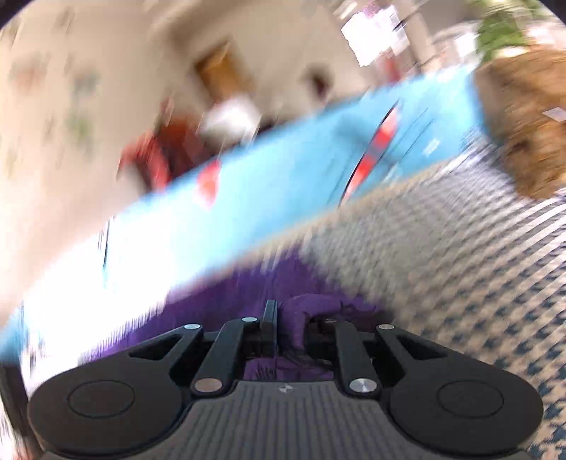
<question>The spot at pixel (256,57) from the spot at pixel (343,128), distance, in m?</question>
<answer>around 3.835 metres</answer>
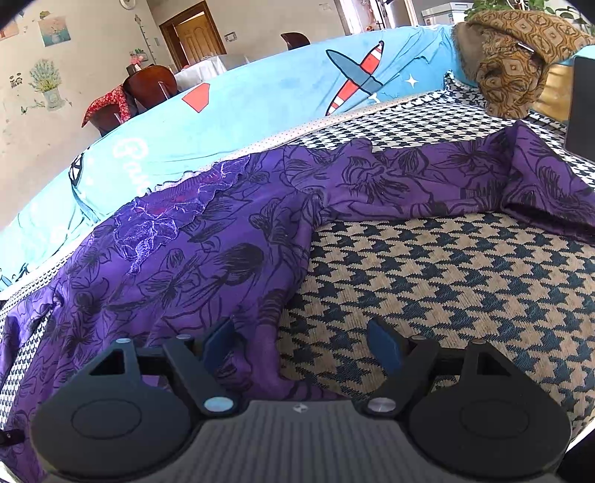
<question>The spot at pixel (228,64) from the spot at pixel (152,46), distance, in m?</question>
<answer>around 1.533 metres</answer>
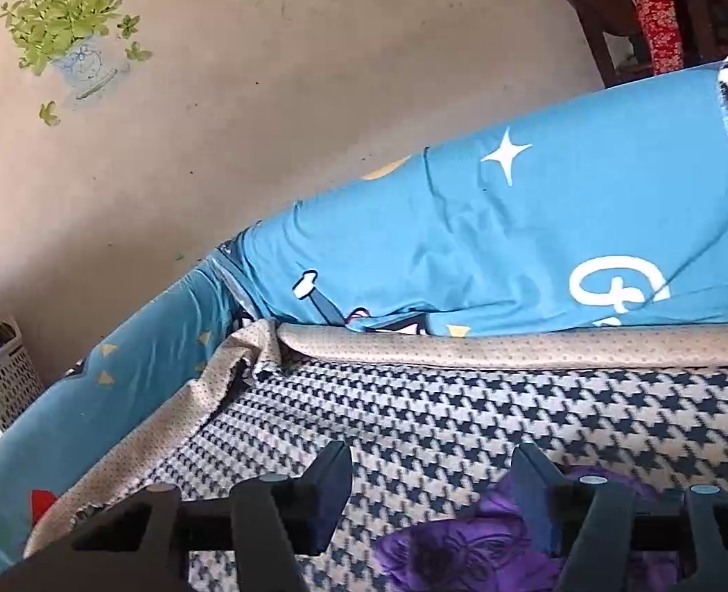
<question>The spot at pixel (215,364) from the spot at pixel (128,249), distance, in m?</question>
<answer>around 0.605 metres</answer>
